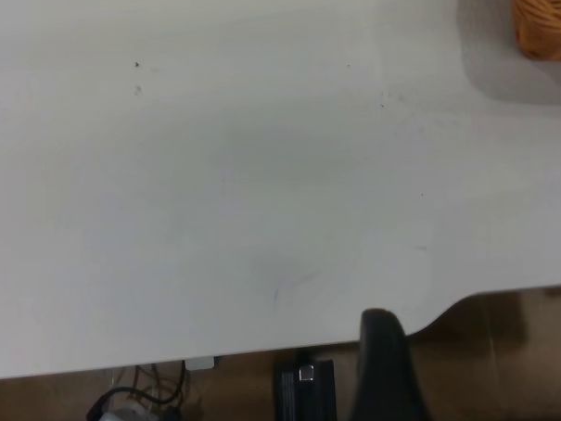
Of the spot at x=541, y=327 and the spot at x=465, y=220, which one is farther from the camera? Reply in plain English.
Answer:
Looking at the spot at x=465, y=220 and the spot at x=541, y=327, the one further back is the spot at x=541, y=327.
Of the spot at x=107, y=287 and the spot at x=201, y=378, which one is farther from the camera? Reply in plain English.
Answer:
Looking at the spot at x=201, y=378 and the spot at x=107, y=287, the one further back is the spot at x=201, y=378.
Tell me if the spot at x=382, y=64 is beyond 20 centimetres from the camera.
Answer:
yes
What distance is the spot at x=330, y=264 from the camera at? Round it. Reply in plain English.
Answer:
Along the camera's viewing axis, the spot at x=330, y=264 is 38 centimetres out.
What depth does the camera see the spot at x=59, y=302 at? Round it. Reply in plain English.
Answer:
The spot at x=59, y=302 is at a depth of 38 centimetres.
